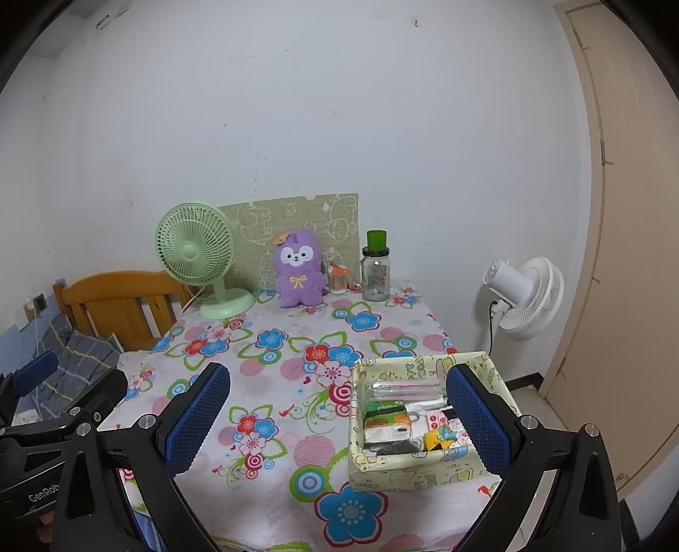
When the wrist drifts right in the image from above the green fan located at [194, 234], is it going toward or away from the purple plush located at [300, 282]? Toward.
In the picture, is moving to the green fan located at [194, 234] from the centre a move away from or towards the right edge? Away from.
